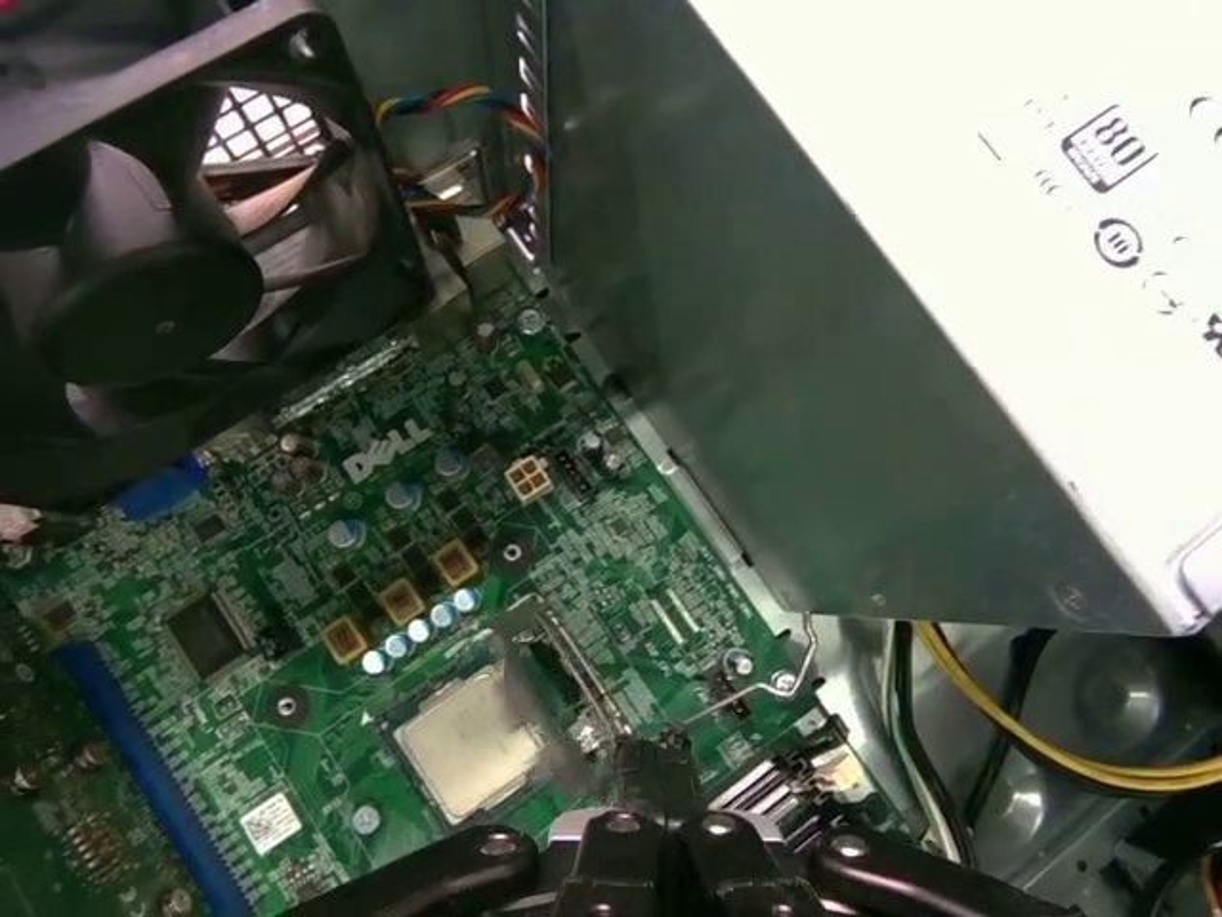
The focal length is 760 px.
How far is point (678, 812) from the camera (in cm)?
12.0
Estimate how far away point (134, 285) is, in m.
0.12
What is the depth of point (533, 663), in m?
0.21
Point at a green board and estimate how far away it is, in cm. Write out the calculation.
Pixel: (281, 746)
Edges: (174, 773), (646, 459)
Size in the image = √((646 - 174)² + (773 - 459)²) = 567 px
True size ≈ 15.8 cm
Distance from the camera = focal length × true size / size in the image = 760 × 15.8 / 567 = 21.2 cm
